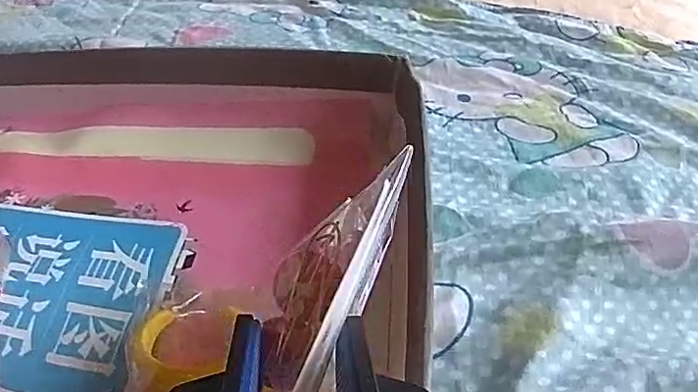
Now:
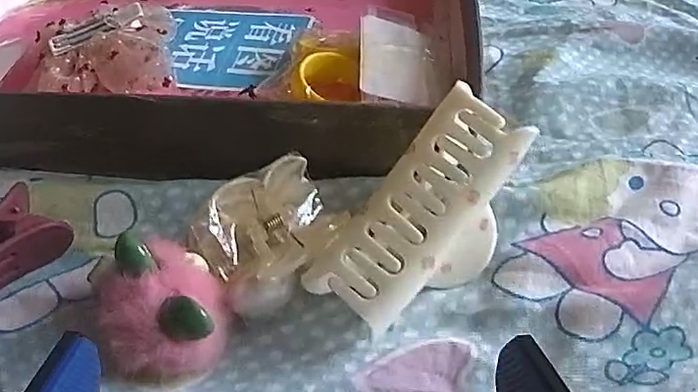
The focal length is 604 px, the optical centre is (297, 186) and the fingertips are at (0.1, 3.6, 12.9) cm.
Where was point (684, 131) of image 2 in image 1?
out of view
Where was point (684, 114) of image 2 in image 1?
out of view
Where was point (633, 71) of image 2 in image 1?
[670, 331]
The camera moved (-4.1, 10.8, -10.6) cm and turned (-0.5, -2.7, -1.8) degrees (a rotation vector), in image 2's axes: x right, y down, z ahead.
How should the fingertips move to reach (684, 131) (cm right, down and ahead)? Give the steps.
Match in image 1: out of view, so can't triangulate
Estimated depth ≈ 22.5 cm
Right of the camera ≈ 17.0 cm
Down from the camera ≈ -2.4 cm
Offset = (right, down, depth) - fingertips = (17.0, -2.4, 22.5) - (0.1, 3.6, 12.9) = (16.9, -6.0, 9.6) cm
Would the fingertips close on that exact spot? no
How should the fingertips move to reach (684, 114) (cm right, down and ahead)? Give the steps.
Match in image 1: out of view, so can't triangulate
Estimated depth ≈ 23.6 cm
Right of the camera ≈ 17.9 cm
Down from the camera ≈ -3.3 cm
Offset = (right, down, depth) - fingertips = (17.9, -3.3, 23.6) - (0.1, 3.6, 12.9) = (17.8, -6.9, 10.7) cm
Would the fingertips close on that exact spot? no
